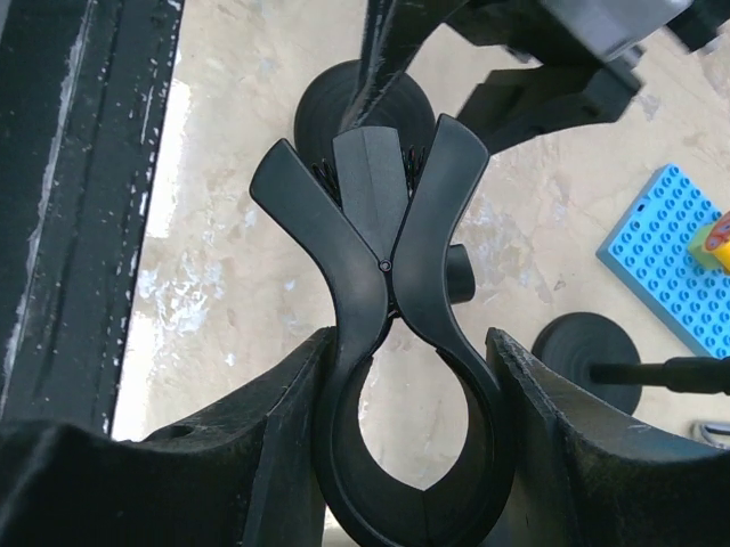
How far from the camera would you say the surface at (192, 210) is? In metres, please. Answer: 0.393 m
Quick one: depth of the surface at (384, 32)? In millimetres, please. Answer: 207 mm
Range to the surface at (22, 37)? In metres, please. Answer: 0.387 m
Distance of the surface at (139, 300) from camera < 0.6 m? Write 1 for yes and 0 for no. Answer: 1
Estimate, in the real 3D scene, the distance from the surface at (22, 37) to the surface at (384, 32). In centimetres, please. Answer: 32.1 cm
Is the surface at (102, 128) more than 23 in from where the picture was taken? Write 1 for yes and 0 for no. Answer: 0
